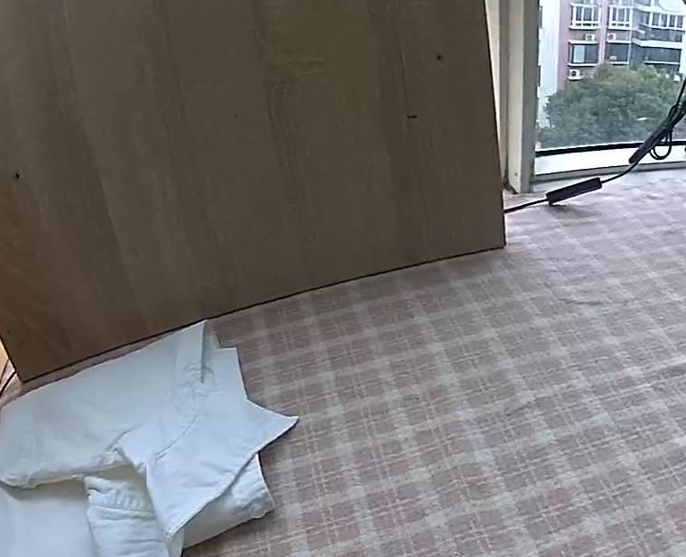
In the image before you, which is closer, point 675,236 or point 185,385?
point 185,385

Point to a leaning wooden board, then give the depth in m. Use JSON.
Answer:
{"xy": [212, 100], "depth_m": 0.435}

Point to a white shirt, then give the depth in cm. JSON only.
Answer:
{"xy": [121, 462], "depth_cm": 34.5}

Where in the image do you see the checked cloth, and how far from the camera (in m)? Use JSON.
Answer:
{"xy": [464, 426], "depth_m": 0.365}

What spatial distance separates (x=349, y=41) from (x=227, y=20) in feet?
0.333

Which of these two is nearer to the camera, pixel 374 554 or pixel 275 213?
pixel 374 554

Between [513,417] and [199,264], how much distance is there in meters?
0.296

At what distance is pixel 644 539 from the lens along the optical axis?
0.269 metres

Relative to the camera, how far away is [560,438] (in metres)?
0.344

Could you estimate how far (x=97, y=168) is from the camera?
1.423ft

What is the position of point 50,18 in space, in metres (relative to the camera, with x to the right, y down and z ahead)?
(-0.249, -0.225, 0.383)

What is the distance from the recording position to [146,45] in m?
0.411

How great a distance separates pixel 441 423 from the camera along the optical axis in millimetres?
370

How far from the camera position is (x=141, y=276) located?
0.483 metres

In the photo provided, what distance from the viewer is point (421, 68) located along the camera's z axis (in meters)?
0.459

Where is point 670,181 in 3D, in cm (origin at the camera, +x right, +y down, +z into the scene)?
(41.6, -14.8, 64.0)

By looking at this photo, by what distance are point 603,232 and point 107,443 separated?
509 mm

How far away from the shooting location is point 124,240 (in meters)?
0.465

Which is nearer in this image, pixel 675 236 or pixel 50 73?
pixel 50 73

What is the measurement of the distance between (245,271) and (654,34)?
1.877 feet
